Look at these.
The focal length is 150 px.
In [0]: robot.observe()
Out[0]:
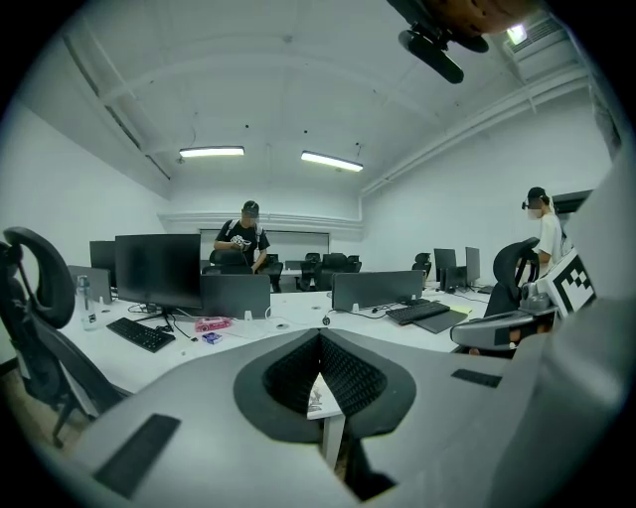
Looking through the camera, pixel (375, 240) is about 3.61 m away.
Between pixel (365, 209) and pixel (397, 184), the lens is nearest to pixel (397, 184).
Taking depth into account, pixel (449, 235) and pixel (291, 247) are 3.53 m apart.
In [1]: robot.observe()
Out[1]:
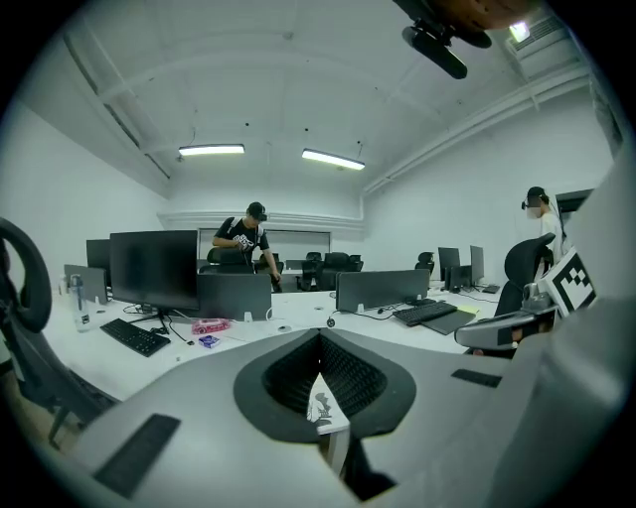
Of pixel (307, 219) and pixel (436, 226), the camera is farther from pixel (307, 219).
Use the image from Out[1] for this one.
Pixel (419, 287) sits 1.02 m from the camera.
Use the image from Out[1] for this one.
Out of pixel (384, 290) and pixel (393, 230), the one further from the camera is pixel (393, 230).
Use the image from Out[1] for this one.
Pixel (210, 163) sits 2.81 m from the camera.
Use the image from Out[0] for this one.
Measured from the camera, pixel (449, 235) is 1.90 m away.
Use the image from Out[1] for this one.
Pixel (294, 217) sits 3.40 m from the camera.
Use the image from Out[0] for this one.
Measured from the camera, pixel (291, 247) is 4.07 m away.
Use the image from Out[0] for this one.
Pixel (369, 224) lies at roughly 3.86 m from the camera.
